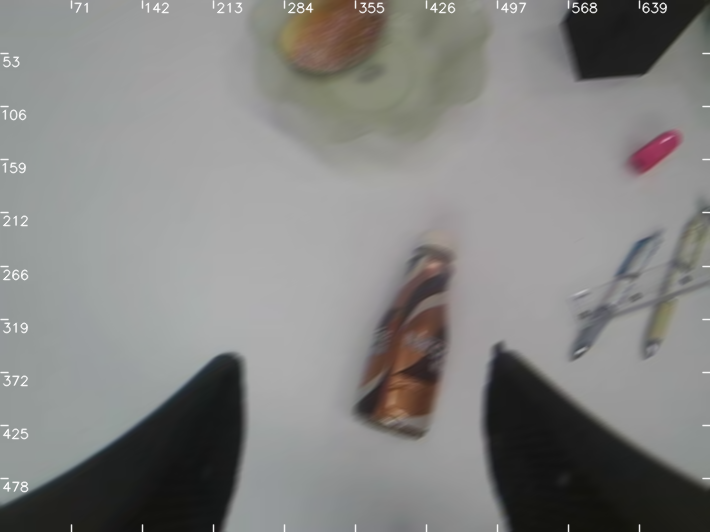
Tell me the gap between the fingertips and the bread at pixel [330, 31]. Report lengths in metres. 0.429 m
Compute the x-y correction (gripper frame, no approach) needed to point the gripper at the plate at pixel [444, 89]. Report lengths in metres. right by 0.078 m / up by 0.028 m
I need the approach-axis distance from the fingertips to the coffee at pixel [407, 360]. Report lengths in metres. 0.244 m
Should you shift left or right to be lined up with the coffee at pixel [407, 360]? right
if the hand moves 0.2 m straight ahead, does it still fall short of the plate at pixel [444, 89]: yep
